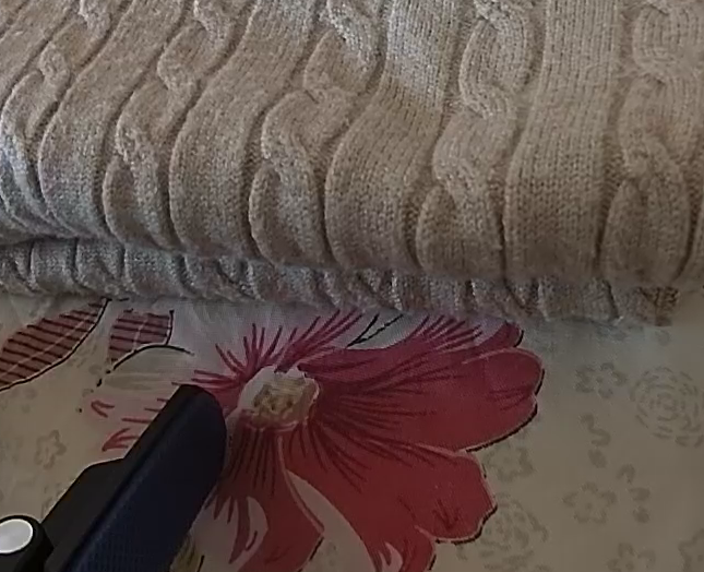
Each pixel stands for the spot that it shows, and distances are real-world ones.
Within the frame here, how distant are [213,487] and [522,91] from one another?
0.079 meters

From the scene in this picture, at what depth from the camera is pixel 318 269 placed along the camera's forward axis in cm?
10.6

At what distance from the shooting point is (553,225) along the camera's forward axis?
87mm

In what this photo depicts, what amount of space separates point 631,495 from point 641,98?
0.200 ft

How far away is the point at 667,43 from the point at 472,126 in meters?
0.034

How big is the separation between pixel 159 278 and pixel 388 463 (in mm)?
53

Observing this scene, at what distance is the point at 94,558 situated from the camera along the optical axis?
75 mm

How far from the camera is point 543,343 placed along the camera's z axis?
113 millimetres

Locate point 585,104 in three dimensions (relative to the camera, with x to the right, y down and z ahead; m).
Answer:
(0.033, -0.026, 0.088)

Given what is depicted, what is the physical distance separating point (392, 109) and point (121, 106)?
0.046m

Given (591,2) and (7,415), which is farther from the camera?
(7,415)

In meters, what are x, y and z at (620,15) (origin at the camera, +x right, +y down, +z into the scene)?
(0.042, -0.043, 0.095)

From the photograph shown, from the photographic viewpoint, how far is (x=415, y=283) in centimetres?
11.0

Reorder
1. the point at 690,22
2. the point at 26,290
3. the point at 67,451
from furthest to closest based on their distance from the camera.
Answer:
the point at 26,290 > the point at 67,451 > the point at 690,22

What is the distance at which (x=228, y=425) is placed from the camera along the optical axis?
0.115 m

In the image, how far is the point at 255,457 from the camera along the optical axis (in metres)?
0.111

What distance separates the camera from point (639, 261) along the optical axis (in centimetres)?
8.9

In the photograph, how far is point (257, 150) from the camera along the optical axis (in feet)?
0.318

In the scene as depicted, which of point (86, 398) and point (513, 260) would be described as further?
point (86, 398)

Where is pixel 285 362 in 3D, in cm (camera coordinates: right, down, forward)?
(-1.2, 1.4, 11.9)

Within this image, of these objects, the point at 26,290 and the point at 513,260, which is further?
the point at 26,290

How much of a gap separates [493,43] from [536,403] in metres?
0.059

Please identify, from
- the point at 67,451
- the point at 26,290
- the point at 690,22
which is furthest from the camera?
the point at 26,290
